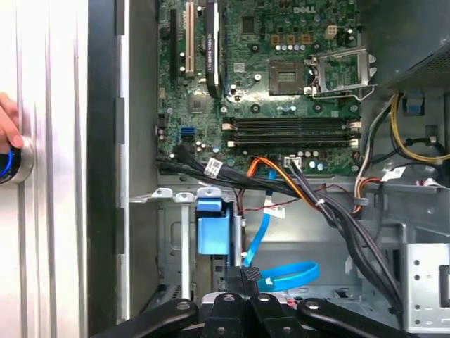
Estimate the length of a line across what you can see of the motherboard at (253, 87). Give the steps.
Physical size ≈ 22.1 cm
Edge pixels: (159, 87), (346, 87)
Apparent size = 346 − 159 = 187 px
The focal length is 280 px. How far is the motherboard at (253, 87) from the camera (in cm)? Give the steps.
Distance = focal length × physical size / apparent size = 280 × 22.1 / 187 = 33.1 cm
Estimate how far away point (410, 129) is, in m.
0.34
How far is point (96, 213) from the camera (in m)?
0.19
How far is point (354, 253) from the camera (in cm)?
23.6
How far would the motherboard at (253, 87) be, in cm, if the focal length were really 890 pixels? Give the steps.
Distance = focal length × physical size / apparent size = 890 × 22.1 / 187 = 105.2 cm
